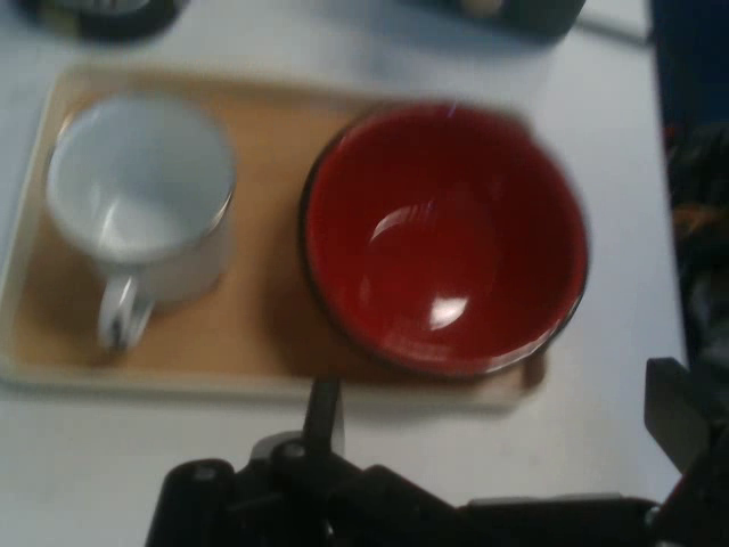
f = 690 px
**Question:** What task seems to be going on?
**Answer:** A gripper seems to be handling or arranging dishes on a tray.

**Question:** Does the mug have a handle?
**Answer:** Yes, the mug has a handle.

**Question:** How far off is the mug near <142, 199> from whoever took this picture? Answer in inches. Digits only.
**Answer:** 13.9

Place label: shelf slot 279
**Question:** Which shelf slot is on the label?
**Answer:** The label says shelf slot 279.

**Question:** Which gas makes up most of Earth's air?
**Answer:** Nitrogen

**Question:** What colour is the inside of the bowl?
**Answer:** The inside of the bowl is red.

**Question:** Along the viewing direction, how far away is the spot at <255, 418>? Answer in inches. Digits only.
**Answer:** 14.5

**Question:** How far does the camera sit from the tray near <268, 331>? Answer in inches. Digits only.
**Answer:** 15.2

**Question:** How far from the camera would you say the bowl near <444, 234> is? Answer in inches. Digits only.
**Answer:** 16.3

